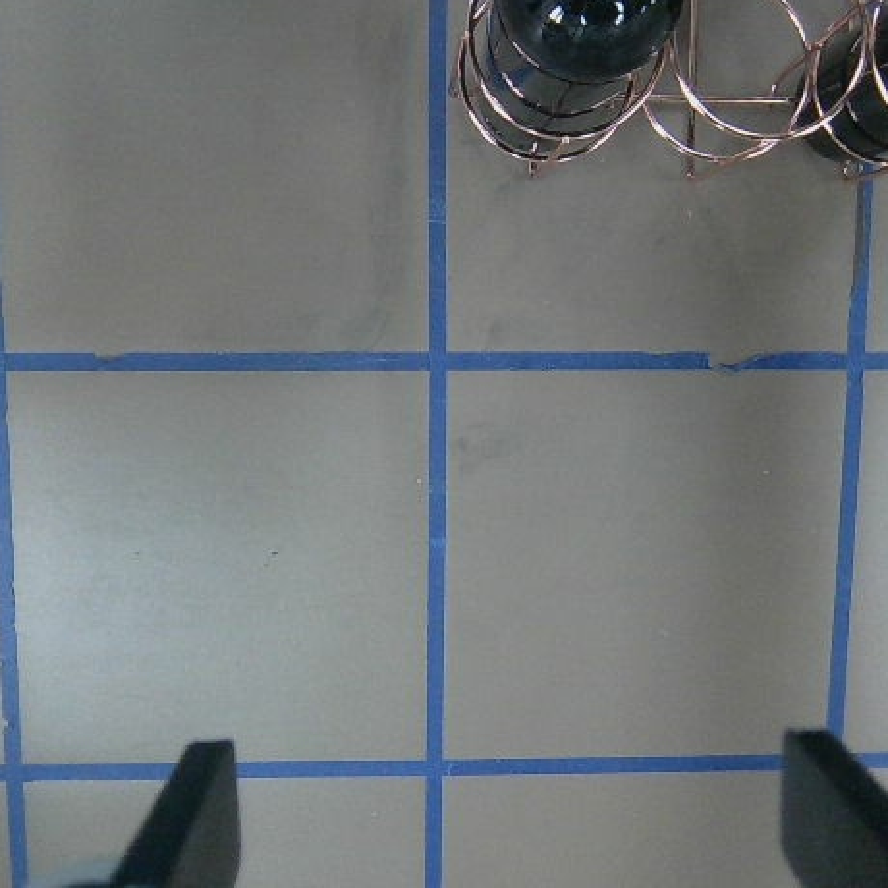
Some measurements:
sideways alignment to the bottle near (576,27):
right by 3.8 cm
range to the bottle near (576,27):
32.5 cm
